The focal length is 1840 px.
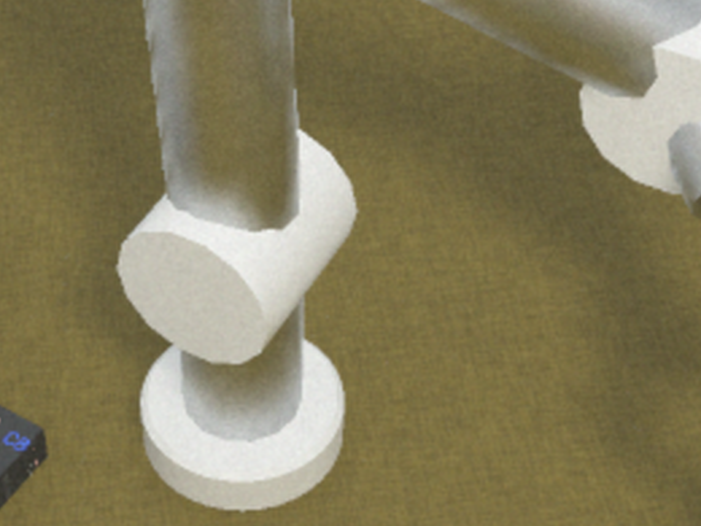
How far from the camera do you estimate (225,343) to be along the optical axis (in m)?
0.950

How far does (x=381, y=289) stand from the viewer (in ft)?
3.837

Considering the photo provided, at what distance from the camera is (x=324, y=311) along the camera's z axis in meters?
1.155

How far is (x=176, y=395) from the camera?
106.0cm

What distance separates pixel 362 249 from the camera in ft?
3.916

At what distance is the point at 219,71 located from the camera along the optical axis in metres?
0.845

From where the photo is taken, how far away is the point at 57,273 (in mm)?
1171
